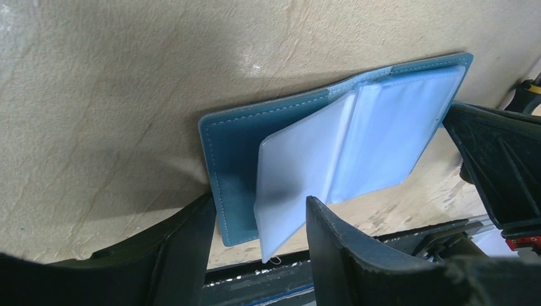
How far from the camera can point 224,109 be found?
0.115 meters

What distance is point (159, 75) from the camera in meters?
0.094

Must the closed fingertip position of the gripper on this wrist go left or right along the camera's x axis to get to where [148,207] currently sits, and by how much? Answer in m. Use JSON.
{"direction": "left", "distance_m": 0.054}

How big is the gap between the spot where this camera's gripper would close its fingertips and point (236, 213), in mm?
16

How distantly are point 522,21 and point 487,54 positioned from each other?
0.024 metres

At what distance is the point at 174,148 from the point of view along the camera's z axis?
0.118 metres

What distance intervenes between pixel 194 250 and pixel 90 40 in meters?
0.079

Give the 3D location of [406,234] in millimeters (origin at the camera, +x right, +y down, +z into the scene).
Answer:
(178, 106, 367)

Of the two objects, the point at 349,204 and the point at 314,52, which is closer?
the point at 314,52

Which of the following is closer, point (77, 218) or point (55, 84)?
point (55, 84)

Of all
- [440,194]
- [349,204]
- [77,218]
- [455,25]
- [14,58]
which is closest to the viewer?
[14,58]

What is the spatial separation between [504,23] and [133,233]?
23.8 centimetres

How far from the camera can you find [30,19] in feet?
0.233

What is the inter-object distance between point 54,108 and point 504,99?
296mm

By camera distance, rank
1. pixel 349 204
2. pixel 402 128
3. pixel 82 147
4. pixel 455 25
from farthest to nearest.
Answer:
pixel 349 204
pixel 402 128
pixel 455 25
pixel 82 147

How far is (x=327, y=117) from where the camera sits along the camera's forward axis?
130 mm

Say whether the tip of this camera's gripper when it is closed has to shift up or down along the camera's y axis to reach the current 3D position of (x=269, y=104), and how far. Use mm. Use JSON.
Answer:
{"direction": "up", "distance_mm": 46}

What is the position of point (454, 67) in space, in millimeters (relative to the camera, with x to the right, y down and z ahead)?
(101, -50, 153)

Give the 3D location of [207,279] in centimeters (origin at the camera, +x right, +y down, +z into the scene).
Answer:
(-5.2, 9.5, 20.9)

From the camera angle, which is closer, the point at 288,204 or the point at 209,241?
the point at 209,241

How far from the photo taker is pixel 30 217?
0.110 m

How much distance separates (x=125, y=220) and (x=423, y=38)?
0.174m

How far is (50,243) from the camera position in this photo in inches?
4.83

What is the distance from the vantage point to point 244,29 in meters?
0.096

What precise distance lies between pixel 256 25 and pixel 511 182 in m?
0.175

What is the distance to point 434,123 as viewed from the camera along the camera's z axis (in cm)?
17.7

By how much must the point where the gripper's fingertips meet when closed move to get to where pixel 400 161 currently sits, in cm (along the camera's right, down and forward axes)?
(9.7, -2.0, 4.5)
